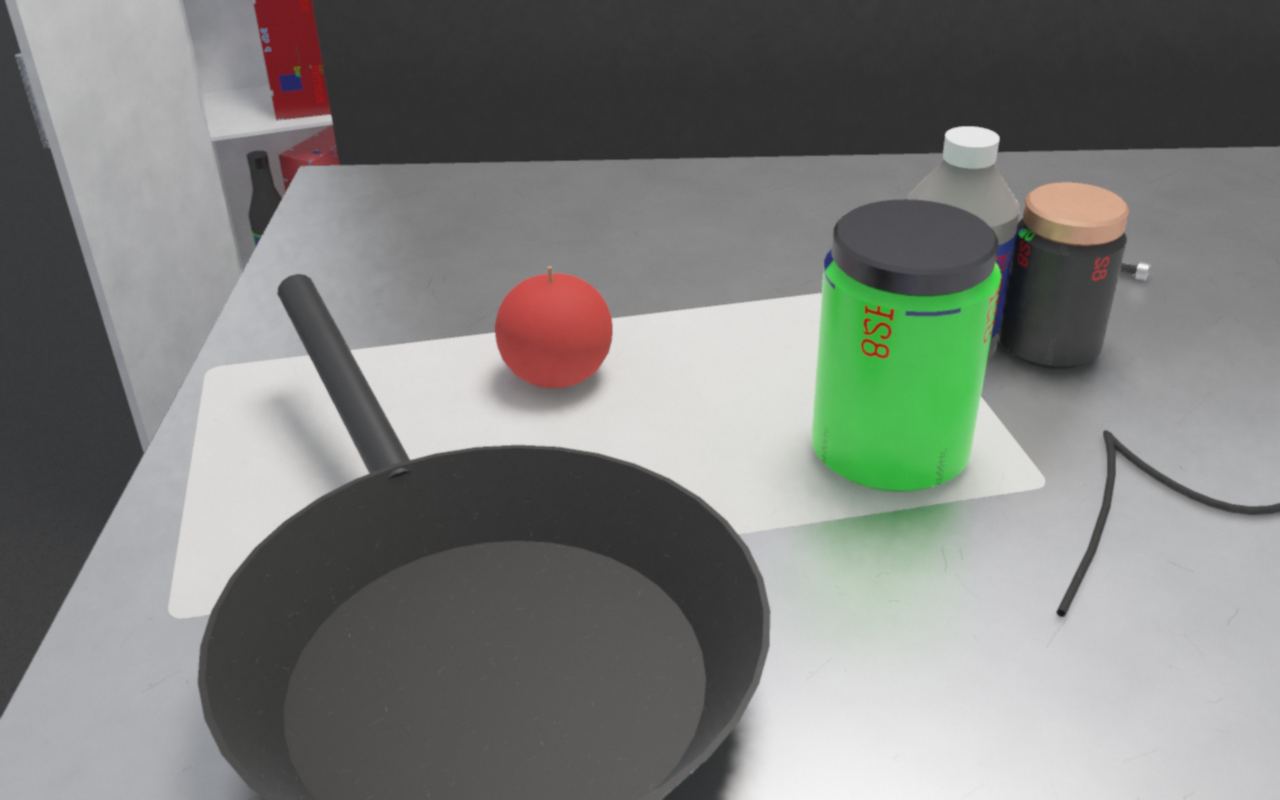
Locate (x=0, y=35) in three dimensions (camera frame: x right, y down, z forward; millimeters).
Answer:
(-2049, -1168, 3941)

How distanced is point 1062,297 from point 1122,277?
0.155 m

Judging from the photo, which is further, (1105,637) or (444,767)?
(1105,637)

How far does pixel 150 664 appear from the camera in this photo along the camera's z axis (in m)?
0.565

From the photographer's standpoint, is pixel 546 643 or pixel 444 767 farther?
pixel 546 643

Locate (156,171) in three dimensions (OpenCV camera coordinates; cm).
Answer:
(-63.1, -29.8, 160.6)

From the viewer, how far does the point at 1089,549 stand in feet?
2.007

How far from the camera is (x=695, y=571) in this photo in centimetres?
57.9

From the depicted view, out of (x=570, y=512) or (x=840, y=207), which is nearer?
(x=570, y=512)

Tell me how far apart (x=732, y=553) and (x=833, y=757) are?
10.0cm

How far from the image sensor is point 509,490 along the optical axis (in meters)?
0.623

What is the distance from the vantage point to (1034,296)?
2.397 ft

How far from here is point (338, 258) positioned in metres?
0.894

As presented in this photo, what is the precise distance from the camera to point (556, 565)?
2.000ft

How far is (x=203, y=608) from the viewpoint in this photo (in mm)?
595

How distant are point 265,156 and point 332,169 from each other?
32.31 inches

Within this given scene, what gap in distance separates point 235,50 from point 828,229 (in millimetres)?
1242
